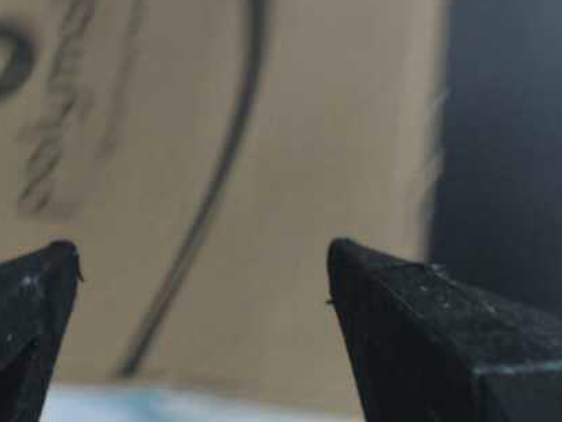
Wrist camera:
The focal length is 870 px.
Operator: I'm wondering how far the box at x=211, y=102 is from the surface at x=363, y=208. Round it. Write numbers in words.
Robot: two inches
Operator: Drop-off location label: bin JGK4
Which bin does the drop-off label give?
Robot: The drop-off label gives bin JGK4.
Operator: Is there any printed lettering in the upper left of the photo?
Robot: Yes, there is blurry dark lettering in the upper left.
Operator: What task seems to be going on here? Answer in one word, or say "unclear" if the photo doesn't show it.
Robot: Unclear
Operator: Has the surface at x=300, y=80 got more than 5 inches of space between it and the camera? Answer yes or no.
Robot: yes
Operator: At what distance from the camera does the box at x=211, y=102 appear? Round it. Write numbers in words.
Robot: eleven inches
Operator: Distance from the surface at x=110, y=58 to the surface at x=318, y=359? Round it. Write numbers in words.
Robot: five inches
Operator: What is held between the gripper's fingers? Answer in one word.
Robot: Nothing
